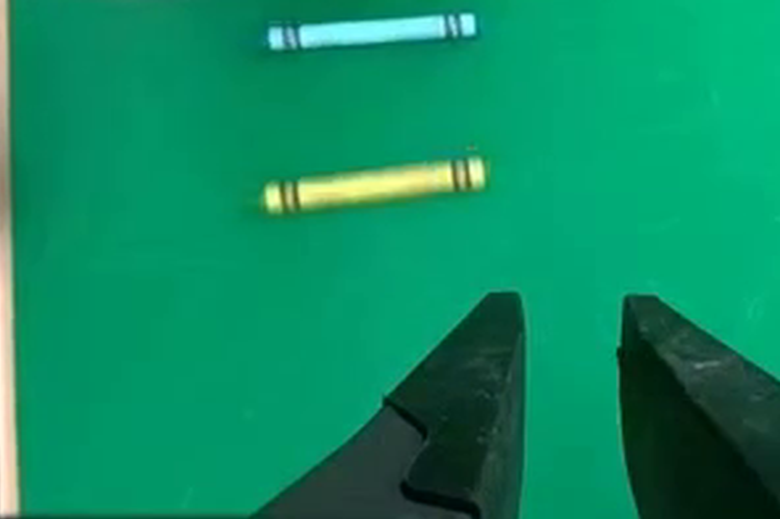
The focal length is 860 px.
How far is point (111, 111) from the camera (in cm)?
31.7
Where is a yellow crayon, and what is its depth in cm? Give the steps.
Pixel: (362, 188)
Edges: (264, 200), (486, 172)
Span in pixels = √((486 - 264)² + (200 - 172)²) = 224 px
Real span ≈ 7.9 cm
Depth = focal length · real span / span in pixels = 860 · 7.9 / 224 = 30.3 cm
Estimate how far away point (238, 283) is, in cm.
29.7
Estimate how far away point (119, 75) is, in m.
0.322
